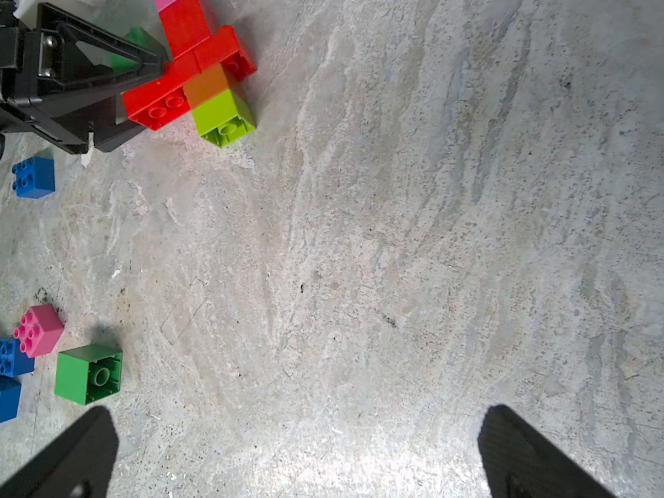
Comparing how far the green brick near <89, 367> and the pink brick near <38, 332> are from the camera, the nearer is the green brick.
The blue brick near <34, 173> appears at a camera distance of 36.2 cm.
Measured across, the pink brick near <38, 332> comes to 4.0 cm.
A string stretched from the green brick near <89, 367> to the pink brick near <38, 332> would measure 8.5 cm.
